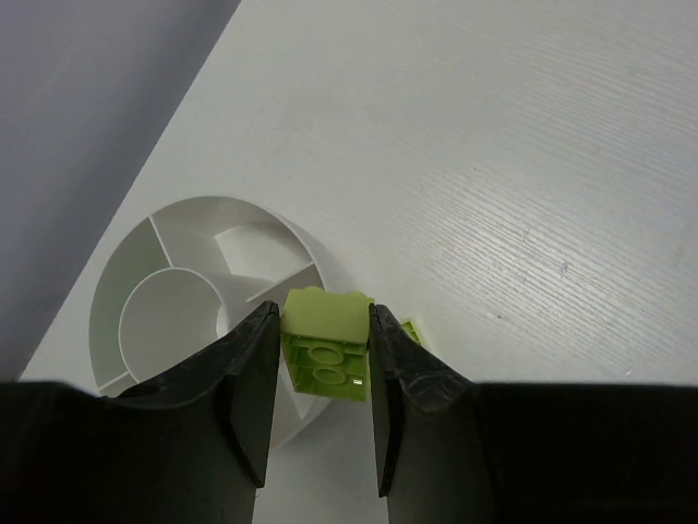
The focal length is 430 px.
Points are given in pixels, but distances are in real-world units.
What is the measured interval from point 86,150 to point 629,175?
0.404 metres

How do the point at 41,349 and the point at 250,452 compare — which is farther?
the point at 41,349

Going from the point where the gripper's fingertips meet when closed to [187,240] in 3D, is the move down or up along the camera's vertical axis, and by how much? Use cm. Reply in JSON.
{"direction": "up", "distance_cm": 3.2}

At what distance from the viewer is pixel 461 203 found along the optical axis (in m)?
0.294

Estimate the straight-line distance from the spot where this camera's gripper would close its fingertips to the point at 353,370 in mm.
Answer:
24

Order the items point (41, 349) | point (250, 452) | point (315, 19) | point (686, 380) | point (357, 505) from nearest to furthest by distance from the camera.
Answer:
point (250, 452), point (686, 380), point (357, 505), point (315, 19), point (41, 349)

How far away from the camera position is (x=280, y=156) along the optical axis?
330 millimetres

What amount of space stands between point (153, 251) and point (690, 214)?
1.095ft

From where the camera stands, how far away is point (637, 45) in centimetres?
27.6

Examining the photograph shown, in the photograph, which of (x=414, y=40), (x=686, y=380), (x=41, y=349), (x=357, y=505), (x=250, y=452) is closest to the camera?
(x=250, y=452)

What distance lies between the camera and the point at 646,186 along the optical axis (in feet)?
0.876

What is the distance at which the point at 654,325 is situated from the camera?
25.9 cm

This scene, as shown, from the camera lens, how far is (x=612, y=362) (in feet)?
0.861

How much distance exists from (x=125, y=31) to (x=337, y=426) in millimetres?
336

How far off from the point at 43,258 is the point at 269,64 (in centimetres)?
25.7

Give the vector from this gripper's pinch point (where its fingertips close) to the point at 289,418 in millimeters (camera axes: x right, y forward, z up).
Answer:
(-21, 68, -61)

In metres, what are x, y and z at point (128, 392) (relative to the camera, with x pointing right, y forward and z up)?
(-0.037, 0.073, -0.022)

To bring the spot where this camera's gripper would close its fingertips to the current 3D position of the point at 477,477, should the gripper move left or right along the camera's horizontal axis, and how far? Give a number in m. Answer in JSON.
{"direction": "right", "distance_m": 0.019}

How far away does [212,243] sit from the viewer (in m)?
0.299

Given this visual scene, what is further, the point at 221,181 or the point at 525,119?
the point at 221,181

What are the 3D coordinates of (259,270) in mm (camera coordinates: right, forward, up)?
(-58, 304, -3)

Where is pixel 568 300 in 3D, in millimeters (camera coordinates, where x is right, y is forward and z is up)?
(146, 272, -22)

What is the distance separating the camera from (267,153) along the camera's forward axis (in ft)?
1.093

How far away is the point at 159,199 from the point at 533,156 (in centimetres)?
28.8

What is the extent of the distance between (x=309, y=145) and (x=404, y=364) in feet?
0.860

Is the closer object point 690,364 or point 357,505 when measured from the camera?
point 690,364

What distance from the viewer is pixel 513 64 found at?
0.294 m
